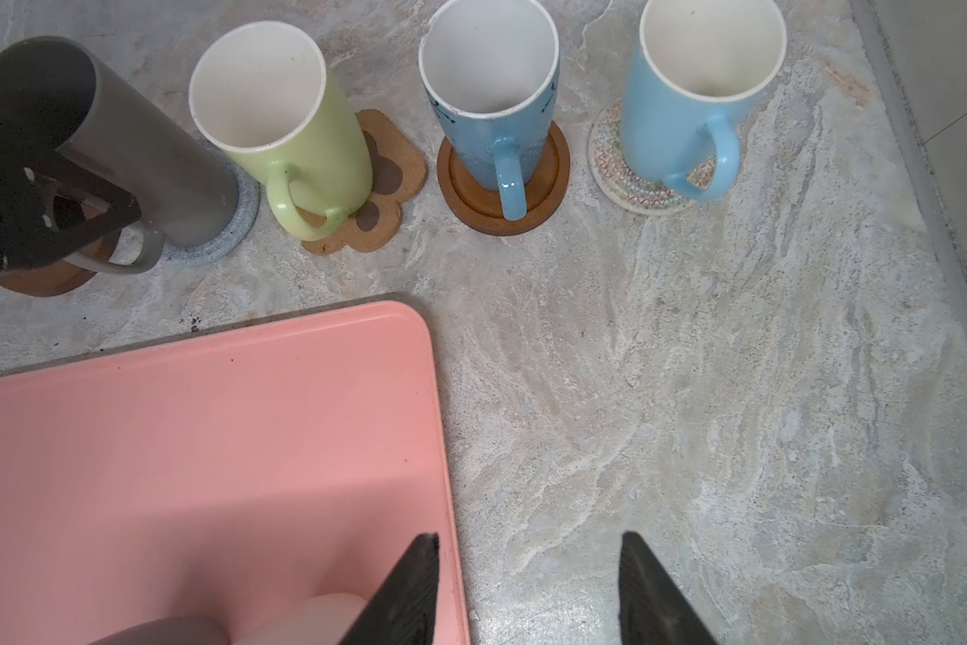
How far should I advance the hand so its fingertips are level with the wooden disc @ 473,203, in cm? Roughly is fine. 28 cm
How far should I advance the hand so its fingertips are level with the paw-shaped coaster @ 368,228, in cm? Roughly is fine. 27 cm
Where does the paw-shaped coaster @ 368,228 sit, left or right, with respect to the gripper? left
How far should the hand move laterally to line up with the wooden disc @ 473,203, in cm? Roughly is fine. 3 cm left
